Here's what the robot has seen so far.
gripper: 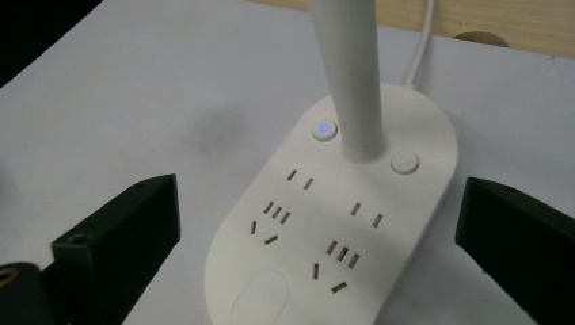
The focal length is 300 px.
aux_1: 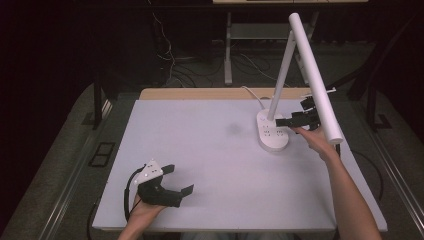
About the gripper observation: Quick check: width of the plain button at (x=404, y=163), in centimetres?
1.4 centimetres
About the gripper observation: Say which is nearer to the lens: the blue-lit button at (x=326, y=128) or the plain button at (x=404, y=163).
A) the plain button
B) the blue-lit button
A
